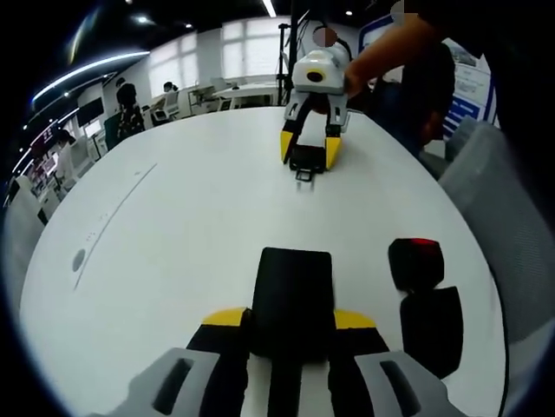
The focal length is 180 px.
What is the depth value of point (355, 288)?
Depth: 13.4 centimetres.

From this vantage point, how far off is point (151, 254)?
Close to 15.2 centimetres.

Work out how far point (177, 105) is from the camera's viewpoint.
Close to 279.8 centimetres.

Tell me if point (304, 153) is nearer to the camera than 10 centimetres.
No.

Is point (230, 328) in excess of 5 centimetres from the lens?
Yes.

